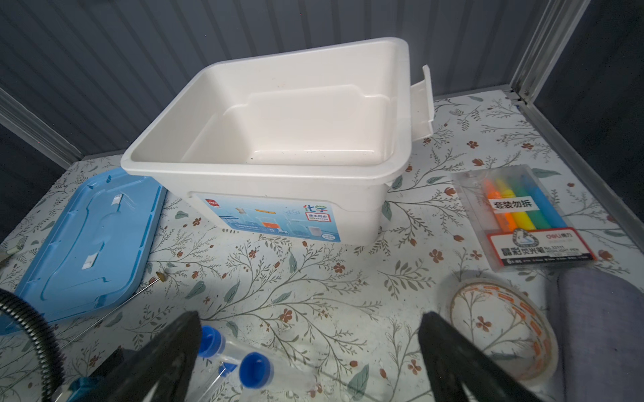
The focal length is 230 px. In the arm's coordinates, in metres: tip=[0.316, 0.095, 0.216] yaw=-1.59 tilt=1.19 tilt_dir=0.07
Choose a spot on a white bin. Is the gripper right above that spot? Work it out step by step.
White bin: pixel (278, 143)
Where the gripper would land: (346, 372)
Error right in the picture ≈ -0.098 m
Error up in the picture ≈ 0.358 m
Picture right, in the arm's axes = (cos(yaw), sin(yaw)) = (cos(-1.59), sin(-1.59)) = (-0.019, -1.000)
Picture up, in the arm's axes = (-sin(yaw), cos(yaw)) = (1.000, -0.019)
Move = error right × picture right + error up × picture up = -0.098 × (-0.019, -1.000) + 0.358 × (1.000, -0.019) = (0.360, 0.091) m
Goal = tip + move = (0.316, 0.095) + (0.360, 0.091) = (0.676, 0.186) m
Length of the move = √(0.360² + 0.091²) = 0.371 m
Lined up (within 0.02 m)? 0.371 ≥ 0.02, so no
